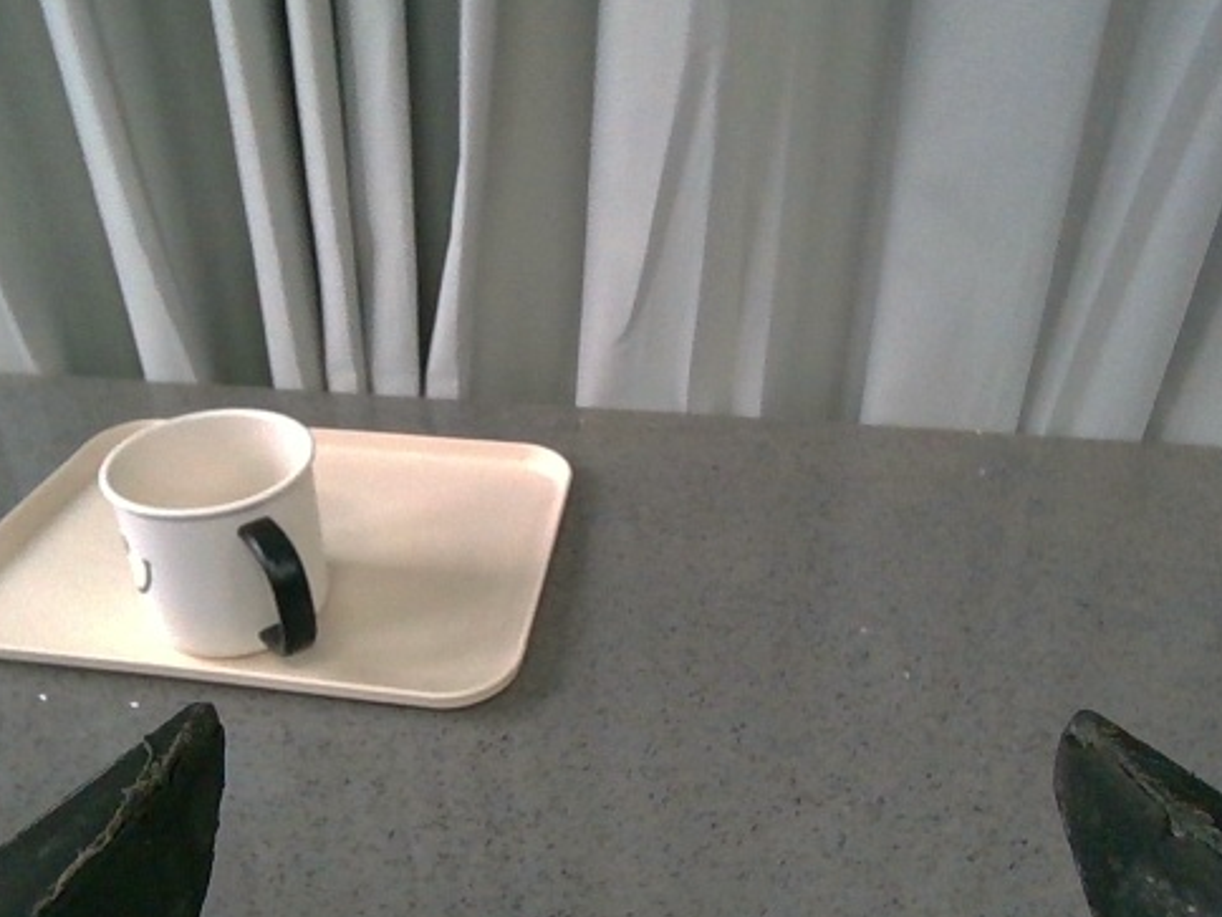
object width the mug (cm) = 8.2
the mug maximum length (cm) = 12.1
